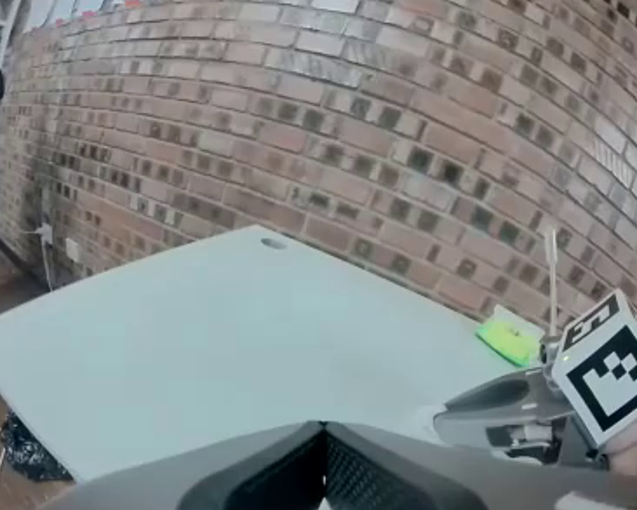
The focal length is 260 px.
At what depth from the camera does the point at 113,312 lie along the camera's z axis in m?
0.22

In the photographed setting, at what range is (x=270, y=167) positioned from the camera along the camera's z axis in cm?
64.5

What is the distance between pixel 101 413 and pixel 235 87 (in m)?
0.73

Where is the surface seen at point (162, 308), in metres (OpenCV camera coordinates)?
(-0.171, 0.056, 0.259)

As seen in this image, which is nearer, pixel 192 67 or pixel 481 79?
pixel 481 79

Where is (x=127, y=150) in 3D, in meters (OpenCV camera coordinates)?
(-0.609, -0.355, 0.729)

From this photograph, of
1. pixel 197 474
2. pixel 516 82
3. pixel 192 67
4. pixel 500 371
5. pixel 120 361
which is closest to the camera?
pixel 197 474

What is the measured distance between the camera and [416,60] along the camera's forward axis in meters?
0.51

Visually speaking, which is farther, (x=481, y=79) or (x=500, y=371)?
(x=481, y=79)

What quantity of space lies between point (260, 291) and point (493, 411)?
1.041ft

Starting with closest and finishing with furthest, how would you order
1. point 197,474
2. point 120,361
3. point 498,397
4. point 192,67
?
1. point 197,474
2. point 120,361
3. point 498,397
4. point 192,67

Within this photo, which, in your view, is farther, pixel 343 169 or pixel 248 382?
pixel 343 169

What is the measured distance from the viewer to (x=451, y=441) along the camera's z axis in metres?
0.19

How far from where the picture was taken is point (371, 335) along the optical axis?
36.4cm

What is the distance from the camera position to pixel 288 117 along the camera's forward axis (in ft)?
1.99

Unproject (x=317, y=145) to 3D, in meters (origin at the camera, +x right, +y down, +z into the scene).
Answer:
(-0.002, -0.260, 0.608)

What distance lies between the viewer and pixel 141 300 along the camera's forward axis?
0.26m

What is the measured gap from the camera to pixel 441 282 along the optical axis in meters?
0.61

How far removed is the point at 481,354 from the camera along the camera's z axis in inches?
16.83

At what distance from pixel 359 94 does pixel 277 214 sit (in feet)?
1.13

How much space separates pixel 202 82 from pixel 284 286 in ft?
2.04

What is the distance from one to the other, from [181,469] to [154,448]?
114mm

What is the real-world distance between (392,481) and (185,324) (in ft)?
0.83
